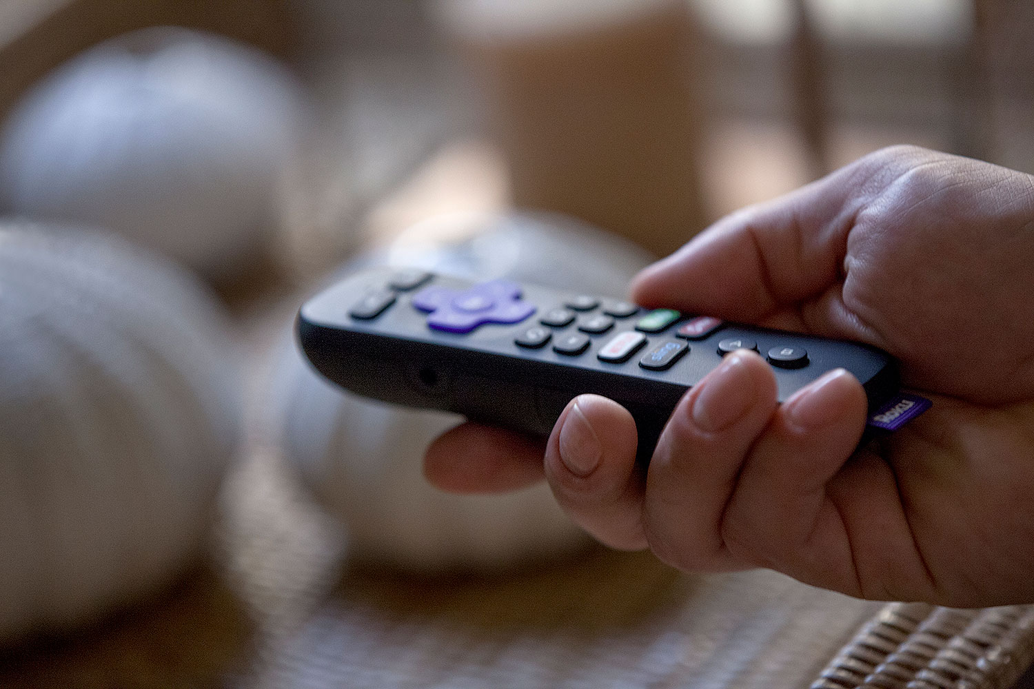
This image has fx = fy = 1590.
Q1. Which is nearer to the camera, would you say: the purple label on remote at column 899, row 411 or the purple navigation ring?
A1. The purple label on remote.

